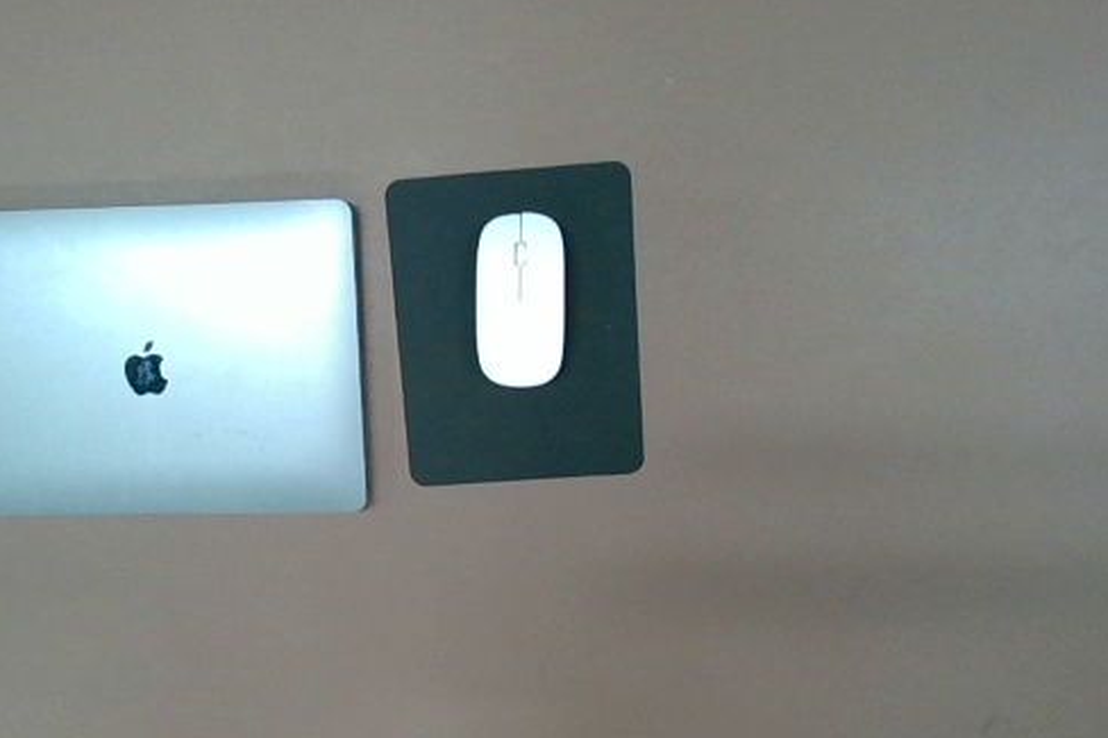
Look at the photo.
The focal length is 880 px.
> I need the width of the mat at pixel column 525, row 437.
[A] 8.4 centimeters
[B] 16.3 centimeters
[B] 16.3 centimeters
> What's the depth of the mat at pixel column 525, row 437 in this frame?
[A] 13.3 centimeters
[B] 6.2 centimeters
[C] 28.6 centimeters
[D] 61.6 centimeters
[D] 61.6 centimeters
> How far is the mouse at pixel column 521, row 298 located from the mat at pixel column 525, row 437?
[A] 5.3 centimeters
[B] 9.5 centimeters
[B] 9.5 centimeters
